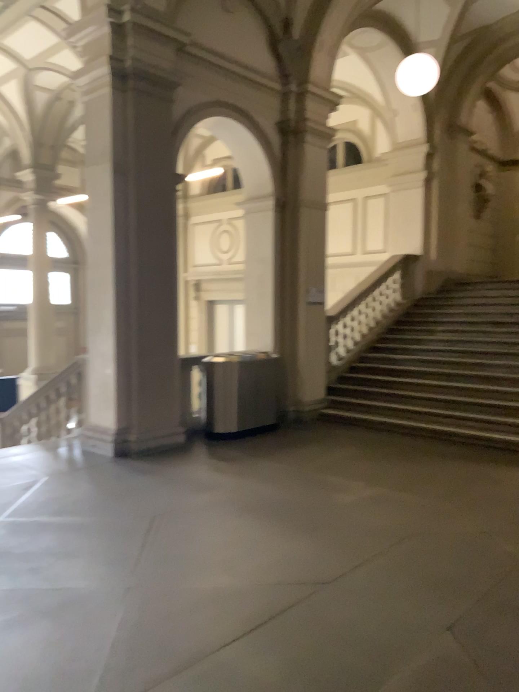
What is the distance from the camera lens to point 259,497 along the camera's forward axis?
15.8 feet

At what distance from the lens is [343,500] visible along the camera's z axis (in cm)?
474

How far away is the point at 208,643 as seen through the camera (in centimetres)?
274

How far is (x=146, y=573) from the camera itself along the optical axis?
344cm

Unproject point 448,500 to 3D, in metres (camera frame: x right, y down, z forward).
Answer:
(1.55, 1.32, 4.72)

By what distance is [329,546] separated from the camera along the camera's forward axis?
12.6 ft

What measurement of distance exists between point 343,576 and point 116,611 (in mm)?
1309

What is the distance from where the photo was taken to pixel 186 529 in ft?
13.5

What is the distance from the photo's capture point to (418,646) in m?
2.73

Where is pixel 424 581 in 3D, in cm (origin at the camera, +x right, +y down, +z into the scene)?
(96, 141, 336)

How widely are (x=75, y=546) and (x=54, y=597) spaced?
0.68 meters

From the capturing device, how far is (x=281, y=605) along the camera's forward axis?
10.1ft

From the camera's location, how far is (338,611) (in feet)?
9.96

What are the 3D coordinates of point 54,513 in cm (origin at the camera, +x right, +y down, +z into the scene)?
(-155, 133, 441)
